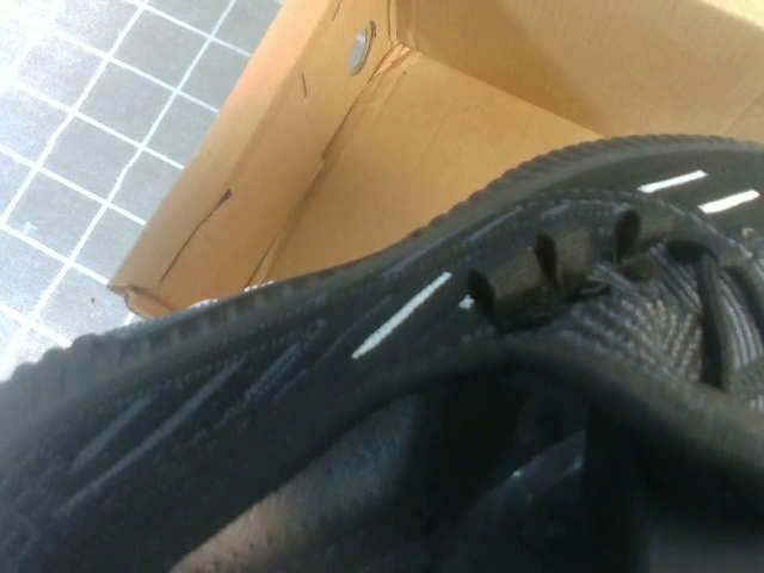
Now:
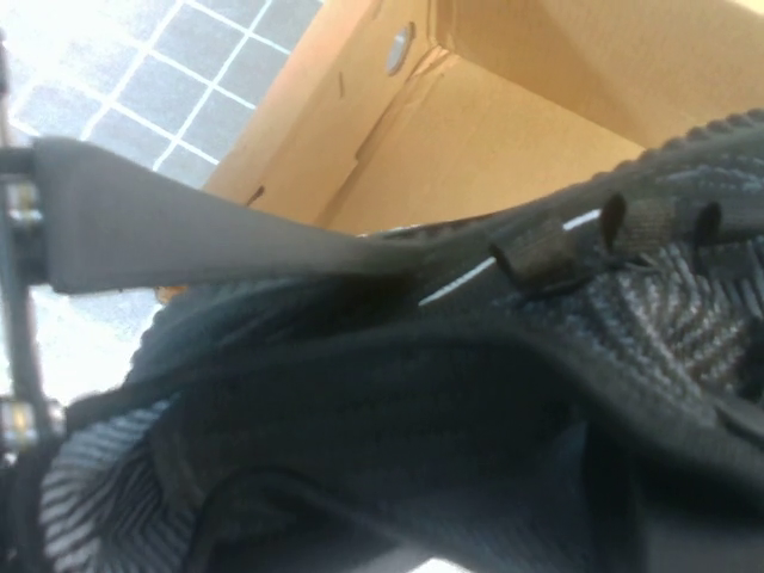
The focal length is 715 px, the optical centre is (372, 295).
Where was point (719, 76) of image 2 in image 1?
[671, 65]
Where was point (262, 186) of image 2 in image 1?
[228, 190]
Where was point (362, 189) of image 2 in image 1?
[330, 188]
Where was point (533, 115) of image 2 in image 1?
[494, 109]
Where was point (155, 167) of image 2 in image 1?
[121, 176]
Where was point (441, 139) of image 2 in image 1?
[406, 135]
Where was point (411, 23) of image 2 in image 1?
[371, 22]
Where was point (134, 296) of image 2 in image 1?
[106, 305]
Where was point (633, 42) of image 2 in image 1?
[586, 34]
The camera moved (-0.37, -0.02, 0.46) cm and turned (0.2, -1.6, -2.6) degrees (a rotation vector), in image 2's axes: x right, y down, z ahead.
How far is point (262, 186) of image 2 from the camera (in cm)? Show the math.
Match in image 1: (228, 190)
Lens distortion: small
Without the rotation = (228, 190) rotated by (-0.2, 1.6, 2.6) degrees = (254, 187)
Shift in x = 254 − 262 = -8 px, too small to triangulate
Depth by eye ≈ 30.9 cm
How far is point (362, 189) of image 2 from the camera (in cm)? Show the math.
Match in image 1: (330, 188)
Lens distortion: small
Without the rotation = (330, 188) rotated by (-0.2, 1.6, 2.6) degrees = (355, 189)
Shift in x = 355 − 362 = -7 px, too small to triangulate
Depth by eye ≈ 40.2 cm
